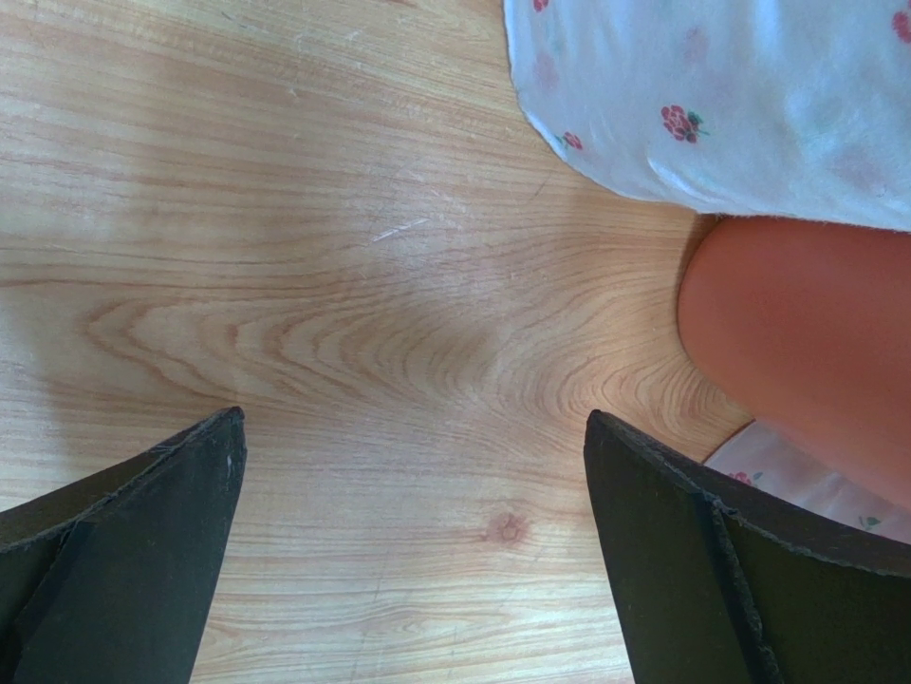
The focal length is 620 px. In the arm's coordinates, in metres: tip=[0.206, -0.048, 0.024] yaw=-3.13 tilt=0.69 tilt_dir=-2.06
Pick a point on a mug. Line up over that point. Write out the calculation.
Mug: at (856, 343)
Going straight down, the gripper lands at: (387, 399)
Error right in the image ≈ 0.088 m
Error up in the image ≈ 0.023 m
Image right, in the arm's axes = (cos(yaw), sin(yaw)) = (cos(-3.13), sin(-3.13)) = (-1.000, -0.012)
Image up, in the arm's axes = (-sin(yaw), cos(yaw)) = (0.012, -1.000)
Move = error right × image right + error up × image up = 0.088 × (-1.000, -0.012) + 0.023 × (0.012, -1.000) = (-0.088, -0.024) m
Goal = tip + move = (0.206, -0.048) + (-0.088, -0.024) = (0.118, -0.072) m
Length of the move = √((-0.088)² + (-0.024)²) = 0.091 m
Lined up already (within 0.02 m)? 0.091 ≥ 0.02, so no
